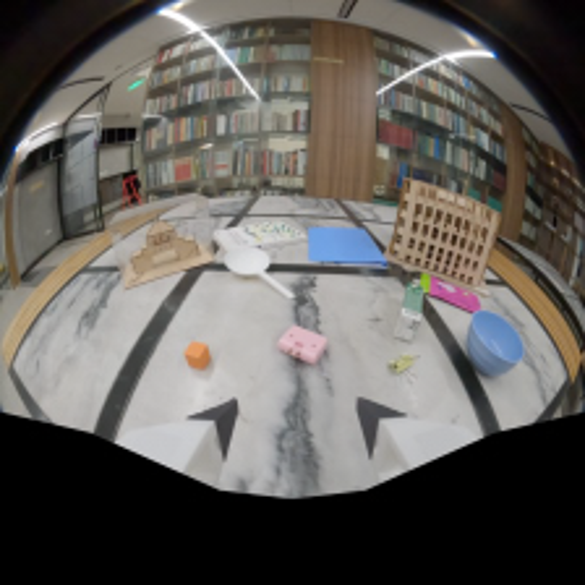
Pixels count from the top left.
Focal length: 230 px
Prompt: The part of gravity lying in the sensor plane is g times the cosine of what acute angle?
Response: 33 deg

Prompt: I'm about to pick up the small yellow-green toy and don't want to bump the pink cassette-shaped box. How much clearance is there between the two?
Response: 10.4 cm

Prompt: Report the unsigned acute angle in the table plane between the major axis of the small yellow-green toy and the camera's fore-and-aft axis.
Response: 66 deg

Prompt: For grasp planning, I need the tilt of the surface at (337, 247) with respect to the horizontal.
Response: 2 deg

